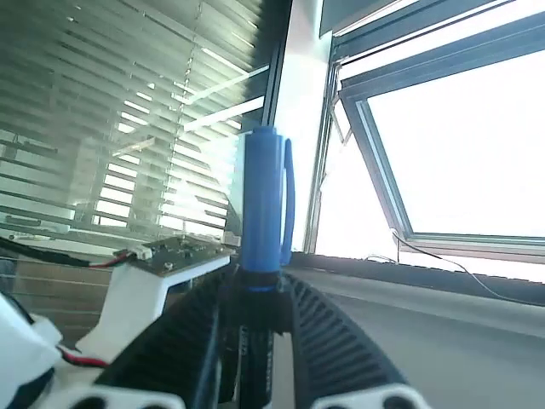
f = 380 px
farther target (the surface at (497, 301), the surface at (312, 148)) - the surface at (312, 148)
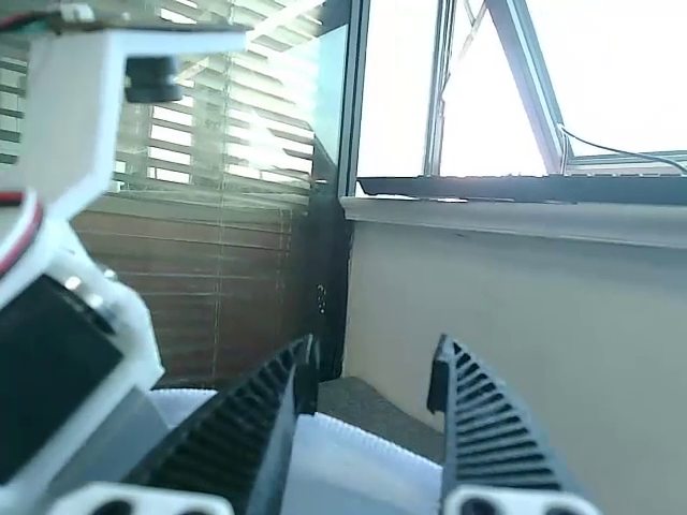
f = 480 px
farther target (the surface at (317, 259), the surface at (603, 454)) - the surface at (317, 259)
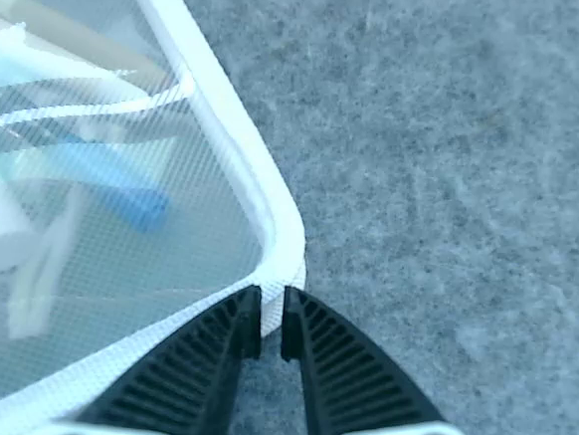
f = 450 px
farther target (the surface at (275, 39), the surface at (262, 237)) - the surface at (275, 39)
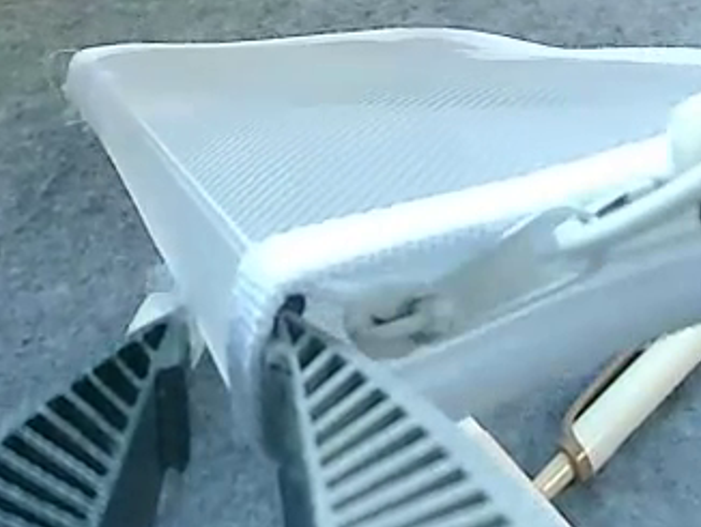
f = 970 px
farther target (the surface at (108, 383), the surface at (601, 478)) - the surface at (601, 478)
